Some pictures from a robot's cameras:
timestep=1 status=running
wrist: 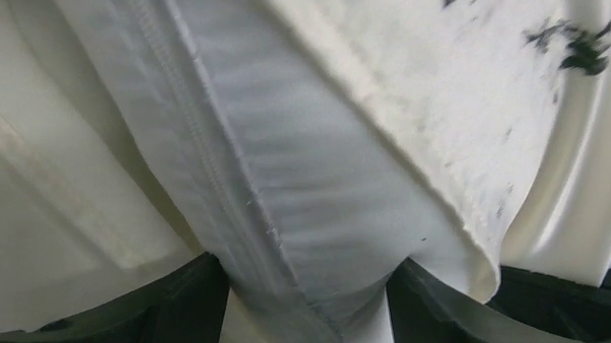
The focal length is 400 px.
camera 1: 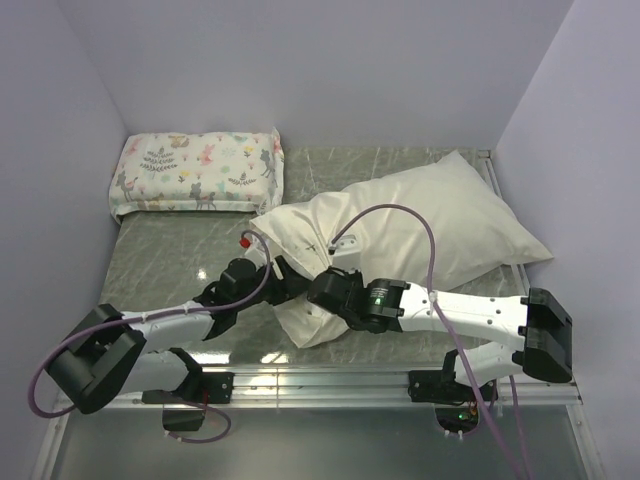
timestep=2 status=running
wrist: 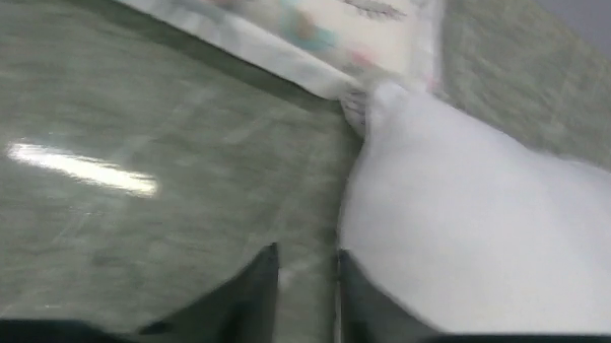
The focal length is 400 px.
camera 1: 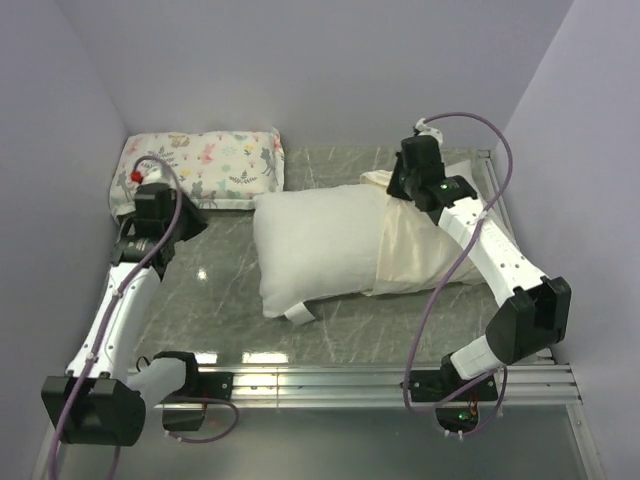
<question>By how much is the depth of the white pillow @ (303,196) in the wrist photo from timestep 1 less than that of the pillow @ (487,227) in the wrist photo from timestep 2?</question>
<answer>159 millimetres</answer>
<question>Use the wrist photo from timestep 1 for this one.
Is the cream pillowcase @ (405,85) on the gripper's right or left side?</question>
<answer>right</answer>
